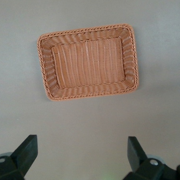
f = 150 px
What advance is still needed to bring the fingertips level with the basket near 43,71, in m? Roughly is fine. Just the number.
0.40
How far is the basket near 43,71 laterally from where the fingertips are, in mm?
left: 167
